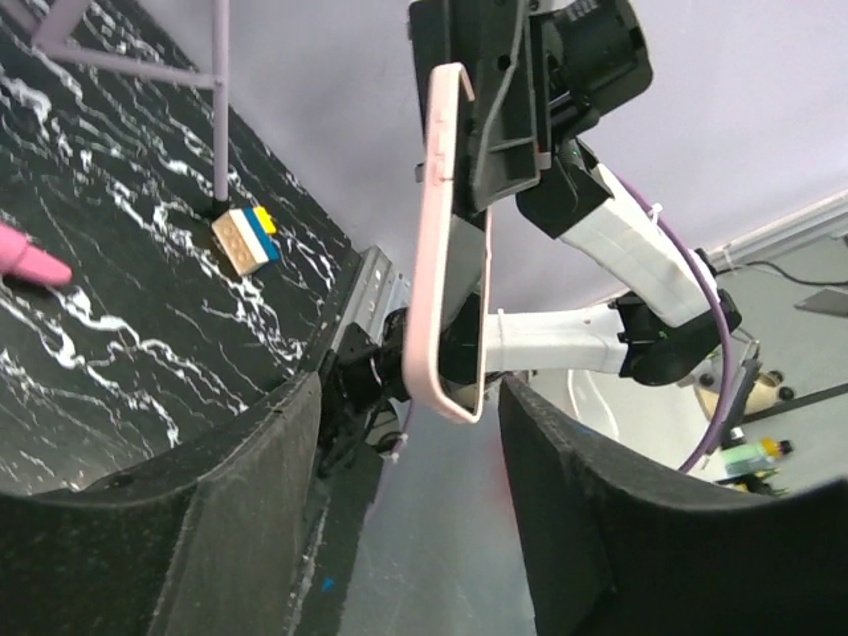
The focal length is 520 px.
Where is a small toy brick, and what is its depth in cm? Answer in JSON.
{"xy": [243, 231], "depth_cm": 55.8}
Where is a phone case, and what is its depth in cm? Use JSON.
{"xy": [448, 78], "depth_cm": 21.7}
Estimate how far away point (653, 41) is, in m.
0.60
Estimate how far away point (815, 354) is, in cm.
265.4
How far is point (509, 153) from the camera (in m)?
0.27
